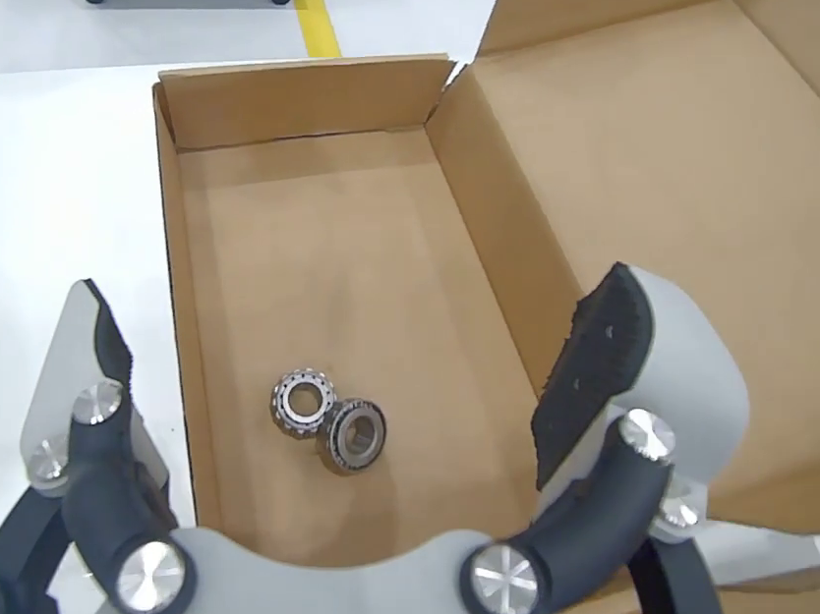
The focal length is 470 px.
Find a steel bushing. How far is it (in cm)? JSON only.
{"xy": [301, 405], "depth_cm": 27.0}
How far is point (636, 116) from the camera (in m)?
0.300
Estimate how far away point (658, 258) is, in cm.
25.9
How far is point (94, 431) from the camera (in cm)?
7.9
